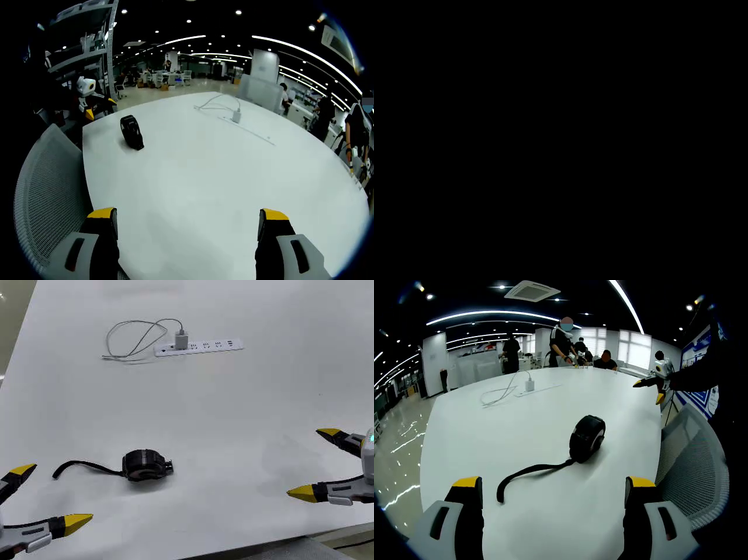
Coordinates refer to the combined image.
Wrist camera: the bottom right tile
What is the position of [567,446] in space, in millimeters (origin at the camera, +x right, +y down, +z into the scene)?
(23, 58, 287)

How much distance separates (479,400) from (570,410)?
0.428m

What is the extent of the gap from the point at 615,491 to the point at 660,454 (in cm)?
20.7

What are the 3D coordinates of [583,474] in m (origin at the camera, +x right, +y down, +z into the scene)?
(0.051, 0.102, 0.219)

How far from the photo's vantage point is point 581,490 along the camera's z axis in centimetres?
19.0

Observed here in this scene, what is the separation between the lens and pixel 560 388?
669 millimetres

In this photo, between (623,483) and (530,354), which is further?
(530,354)

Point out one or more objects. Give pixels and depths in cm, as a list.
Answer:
- tape measure (587, 438): 20.8 cm
- strap (539, 467): 20.6 cm

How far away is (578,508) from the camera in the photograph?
0.161 metres

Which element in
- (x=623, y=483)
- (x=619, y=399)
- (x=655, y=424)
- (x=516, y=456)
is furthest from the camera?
(x=619, y=399)

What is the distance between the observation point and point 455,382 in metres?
0.745

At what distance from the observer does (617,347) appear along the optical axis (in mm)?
4291

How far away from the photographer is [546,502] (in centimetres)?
16.9

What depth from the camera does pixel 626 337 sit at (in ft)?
12.472

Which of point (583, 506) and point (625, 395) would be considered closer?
point (583, 506)

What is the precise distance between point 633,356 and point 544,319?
4.222 m

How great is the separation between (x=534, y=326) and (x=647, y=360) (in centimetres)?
551.4

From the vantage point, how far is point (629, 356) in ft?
13.454
